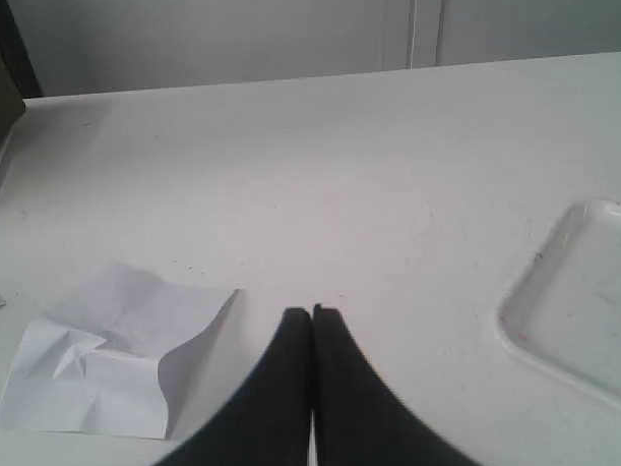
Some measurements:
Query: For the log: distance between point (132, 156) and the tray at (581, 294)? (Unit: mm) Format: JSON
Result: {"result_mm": 441}
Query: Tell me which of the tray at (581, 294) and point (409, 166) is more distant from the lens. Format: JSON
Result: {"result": "point (409, 166)"}
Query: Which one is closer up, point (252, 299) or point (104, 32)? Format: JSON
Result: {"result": "point (252, 299)"}
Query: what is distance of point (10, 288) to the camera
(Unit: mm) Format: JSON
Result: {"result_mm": 383}
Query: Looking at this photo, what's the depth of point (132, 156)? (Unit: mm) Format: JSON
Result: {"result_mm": 539}
